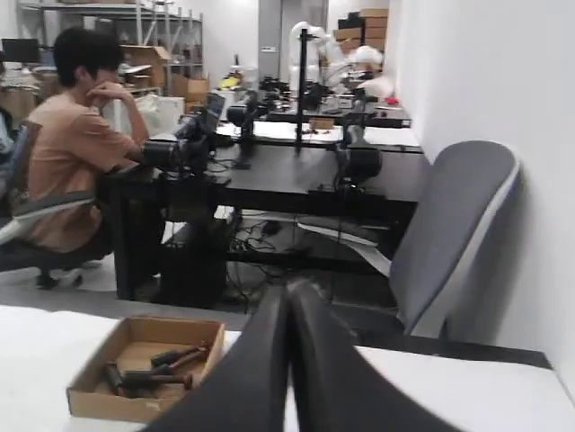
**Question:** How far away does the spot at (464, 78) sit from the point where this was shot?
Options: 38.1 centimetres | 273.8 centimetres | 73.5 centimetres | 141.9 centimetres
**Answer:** 141.9 centimetres

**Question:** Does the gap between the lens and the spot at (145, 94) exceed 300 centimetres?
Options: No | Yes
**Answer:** Yes

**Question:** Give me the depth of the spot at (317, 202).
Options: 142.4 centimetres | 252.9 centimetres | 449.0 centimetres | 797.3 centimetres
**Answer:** 142.4 centimetres

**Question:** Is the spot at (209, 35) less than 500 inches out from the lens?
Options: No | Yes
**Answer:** Yes

